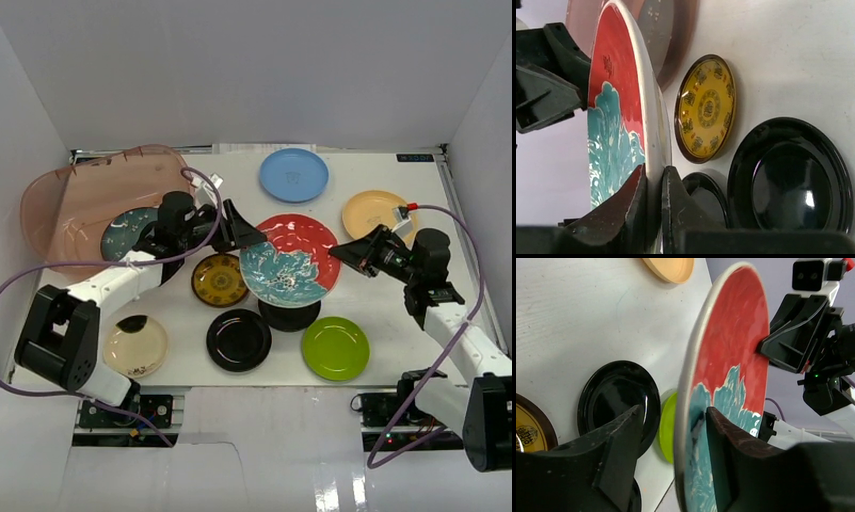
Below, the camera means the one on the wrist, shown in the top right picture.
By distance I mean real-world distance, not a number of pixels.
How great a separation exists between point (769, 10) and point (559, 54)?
23.8cm

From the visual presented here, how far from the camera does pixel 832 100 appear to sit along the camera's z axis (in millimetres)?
278

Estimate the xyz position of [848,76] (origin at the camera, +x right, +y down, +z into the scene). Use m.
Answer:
(0.137, -0.042, 0.267)

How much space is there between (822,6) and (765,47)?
0.251ft

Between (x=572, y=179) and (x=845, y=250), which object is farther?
(x=572, y=179)

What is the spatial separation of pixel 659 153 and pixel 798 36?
0.809ft

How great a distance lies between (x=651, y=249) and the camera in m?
0.126

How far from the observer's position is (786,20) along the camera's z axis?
336mm

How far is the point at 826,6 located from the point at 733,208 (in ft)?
0.730

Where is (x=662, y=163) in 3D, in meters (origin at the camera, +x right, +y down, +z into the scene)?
(-0.010, 0.016, 0.134)

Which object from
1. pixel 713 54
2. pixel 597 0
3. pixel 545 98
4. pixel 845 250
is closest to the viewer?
pixel 845 250

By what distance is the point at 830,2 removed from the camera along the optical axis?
11.50 inches

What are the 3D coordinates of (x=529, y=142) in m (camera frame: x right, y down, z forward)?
(-0.420, 0.040, 0.808)

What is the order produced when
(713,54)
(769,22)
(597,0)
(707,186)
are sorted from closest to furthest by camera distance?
(769,22) < (707,186) < (713,54) < (597,0)

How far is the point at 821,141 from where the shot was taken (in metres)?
0.261

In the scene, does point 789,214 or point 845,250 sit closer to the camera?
point 845,250

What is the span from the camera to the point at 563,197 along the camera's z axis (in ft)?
2.880

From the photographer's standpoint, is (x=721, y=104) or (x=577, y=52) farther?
(x=721, y=104)

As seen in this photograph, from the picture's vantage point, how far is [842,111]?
0.267 meters

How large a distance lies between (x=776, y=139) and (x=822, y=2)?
0.447 feet

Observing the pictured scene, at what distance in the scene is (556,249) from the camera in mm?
39

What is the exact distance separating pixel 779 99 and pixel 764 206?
0.114 metres

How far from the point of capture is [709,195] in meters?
0.398
